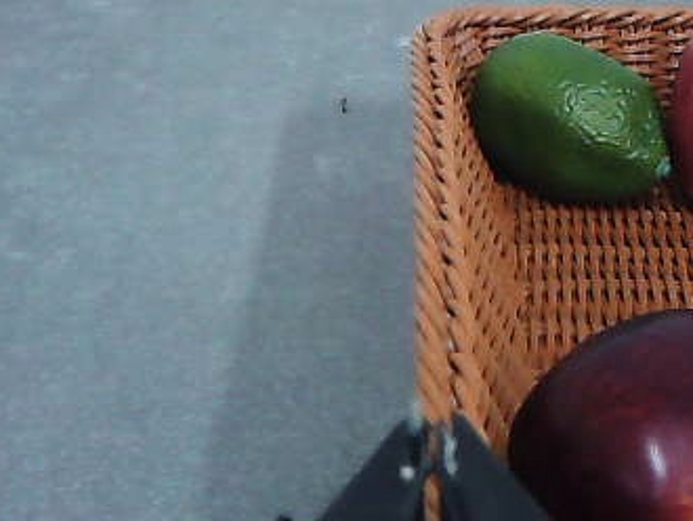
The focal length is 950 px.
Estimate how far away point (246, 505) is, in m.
0.262
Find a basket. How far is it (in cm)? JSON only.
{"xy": [523, 272], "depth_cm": 33.4}
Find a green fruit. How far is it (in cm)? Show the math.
Location: (565, 122)
Opposite edges: (477, 80), (669, 170)
Size in the image = sqrt((669 - 477)**2 + (170 - 80)**2) = 212 px
Actual size ~ 8.1 cm
Depth = focal length * actual size / size in the image = 950 * 8.1 / 212 = 36.3 cm
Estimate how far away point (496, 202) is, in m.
0.358
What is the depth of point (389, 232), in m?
0.374
